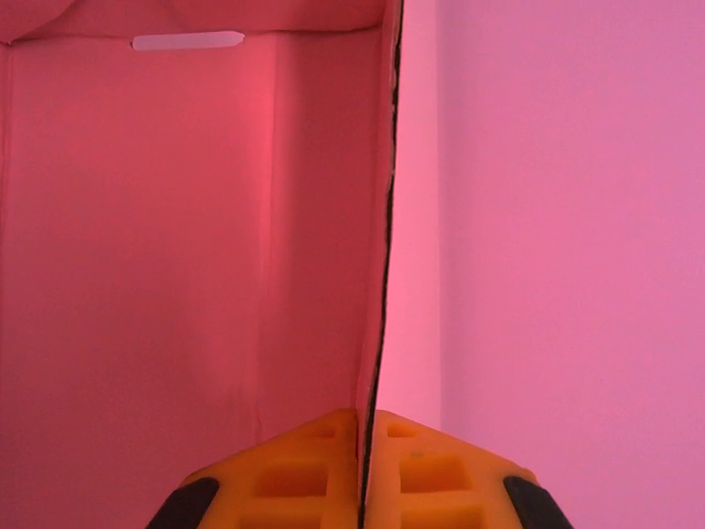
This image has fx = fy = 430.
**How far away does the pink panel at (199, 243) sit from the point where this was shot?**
Around 16.8 centimetres

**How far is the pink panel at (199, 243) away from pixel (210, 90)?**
Around 6.1 centimetres

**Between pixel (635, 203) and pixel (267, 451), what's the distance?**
Around 48.2 centimetres

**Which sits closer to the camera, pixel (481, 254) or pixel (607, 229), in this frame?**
Pixel (607, 229)

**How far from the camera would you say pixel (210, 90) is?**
Around 17.0 centimetres

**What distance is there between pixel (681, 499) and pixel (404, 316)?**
Around 37.9 centimetres

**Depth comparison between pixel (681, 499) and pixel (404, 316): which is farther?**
Pixel (681, 499)

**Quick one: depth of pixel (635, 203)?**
Around 43.6 centimetres

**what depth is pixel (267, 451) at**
Around 7.2 centimetres

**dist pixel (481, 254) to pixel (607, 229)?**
Around 13.5 centimetres

